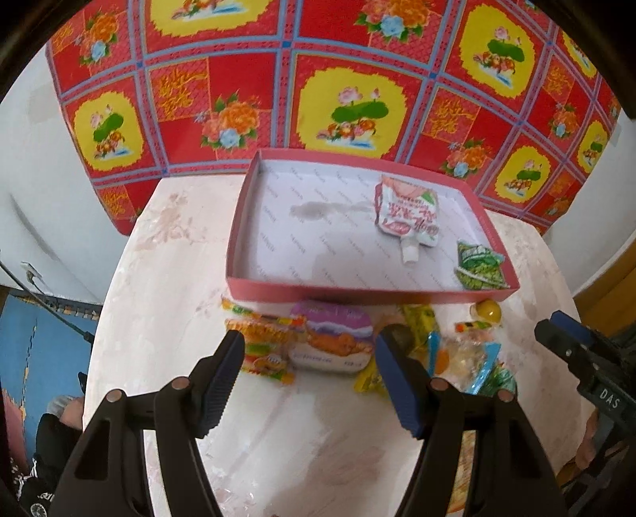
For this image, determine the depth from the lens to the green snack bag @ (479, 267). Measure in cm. Around 19.6 centimetres
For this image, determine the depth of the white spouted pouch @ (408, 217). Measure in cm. Around 21.7 centimetres
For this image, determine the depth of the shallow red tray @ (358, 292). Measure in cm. Around 16.3 centimetres
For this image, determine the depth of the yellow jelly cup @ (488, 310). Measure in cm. Around 18.1 centimetres
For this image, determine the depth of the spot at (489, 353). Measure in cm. Around 14.1 centimetres
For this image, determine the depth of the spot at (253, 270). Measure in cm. Around 19.3 centimetres
